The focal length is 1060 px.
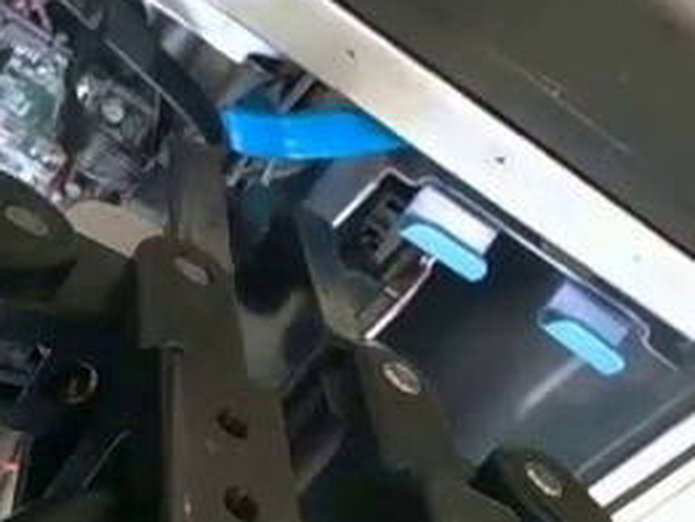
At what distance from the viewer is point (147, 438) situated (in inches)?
3.64

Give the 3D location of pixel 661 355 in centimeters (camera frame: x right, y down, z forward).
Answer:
(5.6, 1.7, 20.1)

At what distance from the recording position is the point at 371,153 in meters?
0.172

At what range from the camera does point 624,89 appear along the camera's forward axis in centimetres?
15.6

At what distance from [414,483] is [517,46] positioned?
0.071 metres

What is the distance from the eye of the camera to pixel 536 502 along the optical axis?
120 millimetres

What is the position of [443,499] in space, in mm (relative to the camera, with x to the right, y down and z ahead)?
(9, 23, 104)

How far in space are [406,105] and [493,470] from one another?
5.9cm

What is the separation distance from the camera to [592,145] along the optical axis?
161 millimetres

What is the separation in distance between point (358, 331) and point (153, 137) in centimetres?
18.5

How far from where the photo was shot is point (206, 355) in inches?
4.23

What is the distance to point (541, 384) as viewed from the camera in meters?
0.243

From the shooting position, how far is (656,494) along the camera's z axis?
0.420 m

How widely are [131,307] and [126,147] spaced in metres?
0.216

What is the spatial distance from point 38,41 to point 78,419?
0.735ft

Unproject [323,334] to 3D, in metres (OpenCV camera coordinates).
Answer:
(-0.003, 0.010, 0.141)

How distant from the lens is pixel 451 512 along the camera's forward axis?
10.1 centimetres
